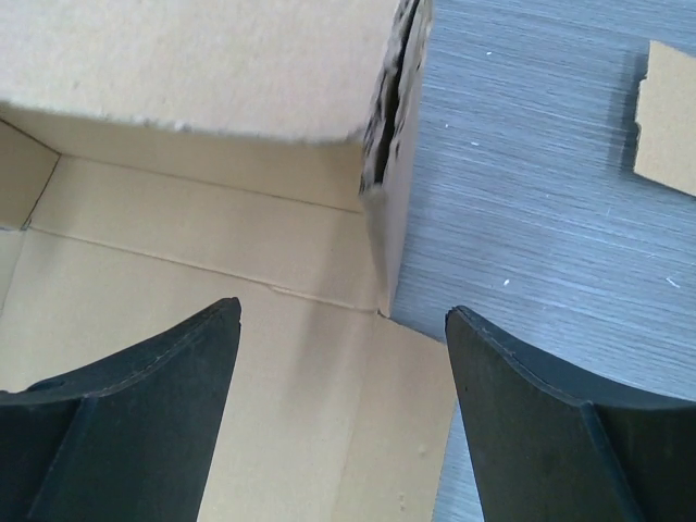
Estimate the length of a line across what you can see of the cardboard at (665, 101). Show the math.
Real span ≈ 8.5 cm
Edge pixels: (665, 46), (665, 185)
Apparent span = 185 − 46 = 139 px
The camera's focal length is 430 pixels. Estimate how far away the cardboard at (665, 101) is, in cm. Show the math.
Depth = focal length × real span ÷ apparent span = 430 × 8.5 ÷ 139 = 26.3 cm
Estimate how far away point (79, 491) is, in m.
0.066
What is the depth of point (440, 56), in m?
0.284
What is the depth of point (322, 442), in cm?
25.7
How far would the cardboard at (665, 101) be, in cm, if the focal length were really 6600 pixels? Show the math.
Depth = focal length × real span ÷ apparent span = 6600 × 8.5 ÷ 139 = 403.6 cm
